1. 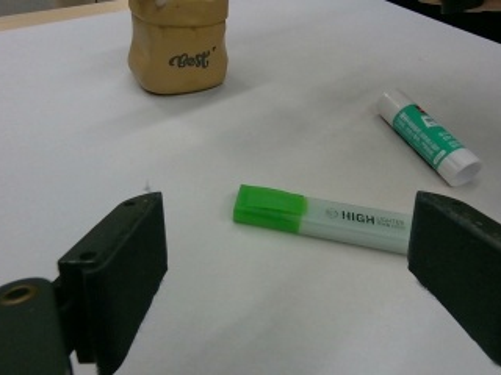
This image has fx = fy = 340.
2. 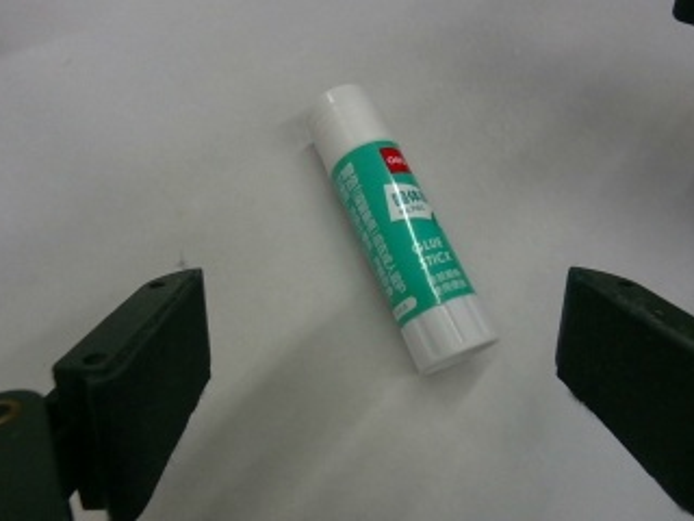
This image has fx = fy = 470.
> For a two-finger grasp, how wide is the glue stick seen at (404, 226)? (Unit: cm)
2.4 cm
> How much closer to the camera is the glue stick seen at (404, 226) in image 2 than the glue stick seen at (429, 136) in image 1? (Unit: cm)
11.2 cm
